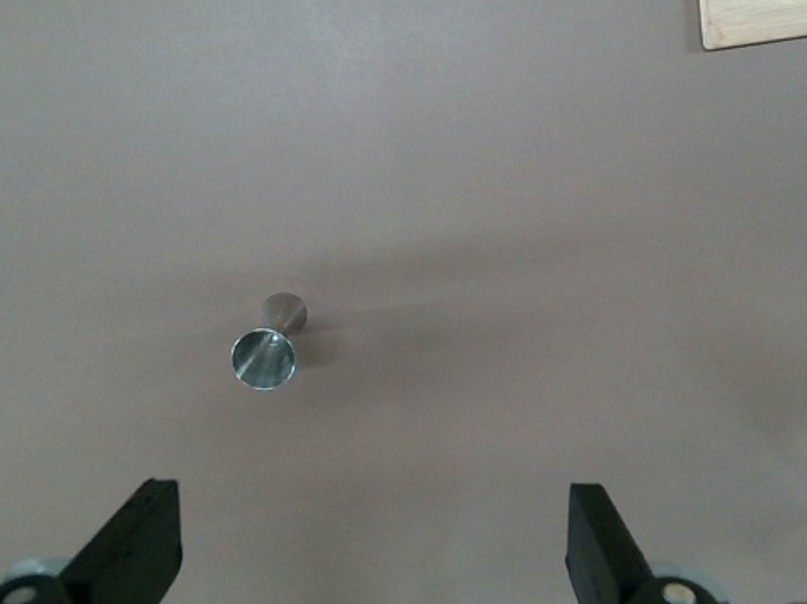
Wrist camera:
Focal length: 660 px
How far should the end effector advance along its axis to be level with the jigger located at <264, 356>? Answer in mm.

334 millimetres more.

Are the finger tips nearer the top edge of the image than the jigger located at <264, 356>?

No.

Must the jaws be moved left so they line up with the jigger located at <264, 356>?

yes

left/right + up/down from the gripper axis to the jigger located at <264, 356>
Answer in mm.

Shift 108 millimetres left and 53 millimetres down.

